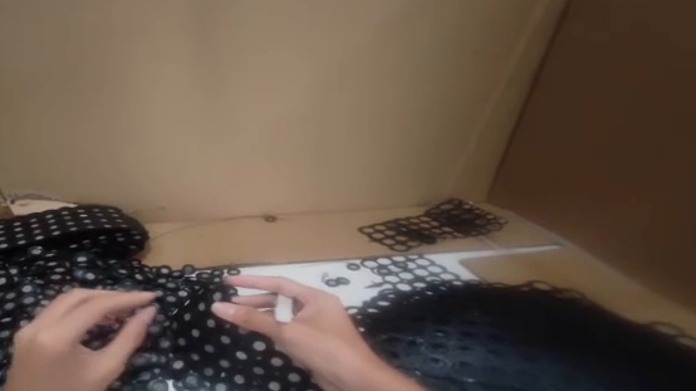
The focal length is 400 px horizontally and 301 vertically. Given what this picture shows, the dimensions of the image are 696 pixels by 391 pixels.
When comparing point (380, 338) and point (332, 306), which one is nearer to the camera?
point (332, 306)

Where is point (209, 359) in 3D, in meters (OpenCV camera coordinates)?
(-0.117, 0.192, 0.316)

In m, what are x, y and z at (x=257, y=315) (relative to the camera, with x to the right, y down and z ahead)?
(-0.067, 0.124, 0.302)

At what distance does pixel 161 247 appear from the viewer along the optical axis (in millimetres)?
536

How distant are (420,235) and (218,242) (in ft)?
1.039

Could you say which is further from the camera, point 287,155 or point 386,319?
point 287,155

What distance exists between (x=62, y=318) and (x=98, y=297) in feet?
0.113

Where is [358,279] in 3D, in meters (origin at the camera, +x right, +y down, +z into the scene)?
(0.018, 0.146, 0.546)

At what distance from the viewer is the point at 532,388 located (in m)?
0.356

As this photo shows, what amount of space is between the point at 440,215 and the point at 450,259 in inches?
6.11

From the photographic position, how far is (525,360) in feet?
1.283

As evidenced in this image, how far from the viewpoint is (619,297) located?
0.597 metres

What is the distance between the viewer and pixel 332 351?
28.2cm

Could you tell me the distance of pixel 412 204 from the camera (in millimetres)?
783

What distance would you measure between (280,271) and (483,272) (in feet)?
0.910

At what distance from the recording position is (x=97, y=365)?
8.73 inches

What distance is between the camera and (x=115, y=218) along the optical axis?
51.6cm

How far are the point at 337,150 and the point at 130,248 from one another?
1.166 ft

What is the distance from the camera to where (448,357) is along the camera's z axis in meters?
0.388

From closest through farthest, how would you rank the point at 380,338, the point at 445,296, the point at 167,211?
the point at 380,338, the point at 445,296, the point at 167,211

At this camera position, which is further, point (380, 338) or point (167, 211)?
point (167, 211)

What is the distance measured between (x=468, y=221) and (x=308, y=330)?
51.8 cm

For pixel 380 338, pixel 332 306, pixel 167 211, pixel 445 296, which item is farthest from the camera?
pixel 167 211
